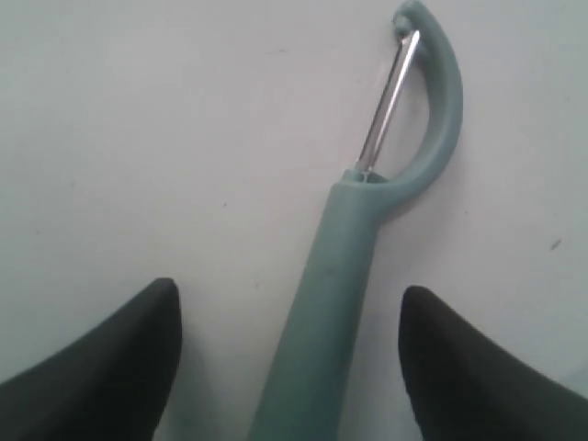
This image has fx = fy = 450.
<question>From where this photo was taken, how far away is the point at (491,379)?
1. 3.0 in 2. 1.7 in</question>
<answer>1</answer>
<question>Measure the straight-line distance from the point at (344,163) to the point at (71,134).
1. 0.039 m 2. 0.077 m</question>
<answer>2</answer>
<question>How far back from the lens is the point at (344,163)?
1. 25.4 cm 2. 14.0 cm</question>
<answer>2</answer>
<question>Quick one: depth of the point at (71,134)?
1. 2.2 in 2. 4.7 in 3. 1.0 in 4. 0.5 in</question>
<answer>2</answer>
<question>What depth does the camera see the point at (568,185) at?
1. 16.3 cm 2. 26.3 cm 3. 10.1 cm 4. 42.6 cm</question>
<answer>1</answer>
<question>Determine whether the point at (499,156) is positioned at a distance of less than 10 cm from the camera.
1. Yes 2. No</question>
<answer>2</answer>
